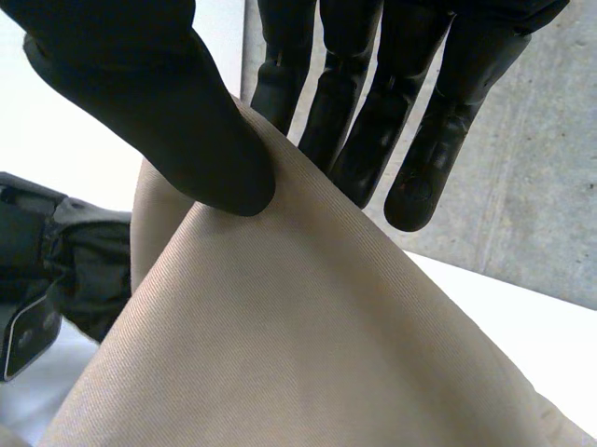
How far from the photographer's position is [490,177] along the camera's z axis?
1.726ft

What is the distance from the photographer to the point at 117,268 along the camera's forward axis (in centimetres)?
18.2

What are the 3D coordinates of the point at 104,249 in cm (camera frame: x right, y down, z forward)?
(-9.3, 1.4, 17.9)

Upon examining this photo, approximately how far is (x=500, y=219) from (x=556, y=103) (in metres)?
0.164

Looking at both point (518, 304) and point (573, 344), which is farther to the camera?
point (518, 304)

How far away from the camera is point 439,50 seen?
551mm

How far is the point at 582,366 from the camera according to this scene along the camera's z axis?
350 millimetres

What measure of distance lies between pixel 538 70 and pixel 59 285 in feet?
1.856

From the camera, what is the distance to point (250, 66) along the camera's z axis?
82.3 cm

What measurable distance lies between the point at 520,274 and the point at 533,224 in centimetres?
7.3

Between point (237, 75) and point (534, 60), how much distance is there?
0.575m

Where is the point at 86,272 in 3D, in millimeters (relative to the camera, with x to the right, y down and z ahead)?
(-102, 25, 179)

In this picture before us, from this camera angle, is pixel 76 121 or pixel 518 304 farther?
pixel 76 121

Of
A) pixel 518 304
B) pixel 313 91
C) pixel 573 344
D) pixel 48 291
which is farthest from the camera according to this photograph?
pixel 313 91

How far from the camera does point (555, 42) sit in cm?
45.4

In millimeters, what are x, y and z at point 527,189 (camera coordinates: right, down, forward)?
(316, -42, 497)

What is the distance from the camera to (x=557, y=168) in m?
0.471

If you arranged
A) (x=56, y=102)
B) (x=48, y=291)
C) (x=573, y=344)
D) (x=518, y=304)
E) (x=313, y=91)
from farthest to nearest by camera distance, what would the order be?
(x=313, y=91) > (x=56, y=102) > (x=518, y=304) > (x=573, y=344) > (x=48, y=291)

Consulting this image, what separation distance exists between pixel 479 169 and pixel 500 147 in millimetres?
41

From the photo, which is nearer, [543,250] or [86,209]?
[86,209]

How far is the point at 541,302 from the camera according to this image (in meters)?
0.478

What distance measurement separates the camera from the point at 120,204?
67.9 centimetres

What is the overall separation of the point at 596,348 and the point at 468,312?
0.124 m
